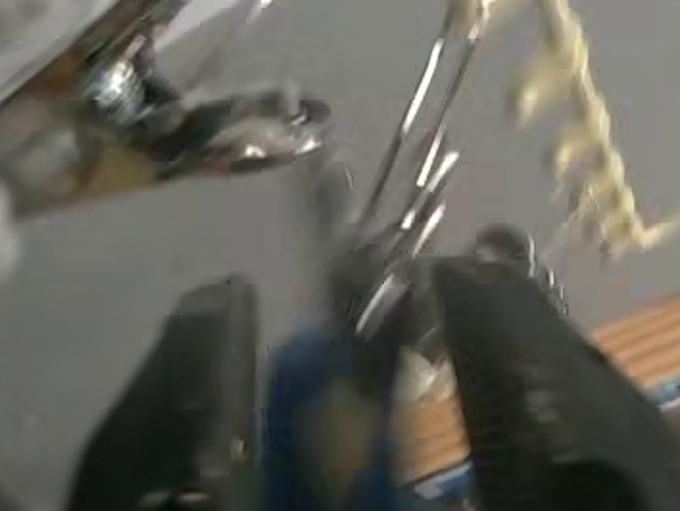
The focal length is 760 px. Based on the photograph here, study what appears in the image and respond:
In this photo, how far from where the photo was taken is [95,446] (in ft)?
0.229

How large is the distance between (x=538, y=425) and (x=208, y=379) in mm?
32

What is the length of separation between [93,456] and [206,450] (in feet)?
0.036

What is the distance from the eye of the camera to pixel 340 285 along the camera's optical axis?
10.8 centimetres

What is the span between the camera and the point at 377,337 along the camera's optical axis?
10.1 cm

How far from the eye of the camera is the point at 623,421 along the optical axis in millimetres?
71

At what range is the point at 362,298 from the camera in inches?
4.18

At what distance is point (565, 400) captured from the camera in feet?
0.238

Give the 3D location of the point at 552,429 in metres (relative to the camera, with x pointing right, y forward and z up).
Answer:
(0.019, 0.069, -0.016)

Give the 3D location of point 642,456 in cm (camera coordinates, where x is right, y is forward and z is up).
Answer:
(2.7, 6.8, -1.8)

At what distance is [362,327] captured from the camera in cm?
10.2

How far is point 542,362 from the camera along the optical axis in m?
0.078

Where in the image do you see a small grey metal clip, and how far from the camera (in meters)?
(379, 254), 0.111 meters

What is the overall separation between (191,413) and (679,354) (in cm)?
46.8
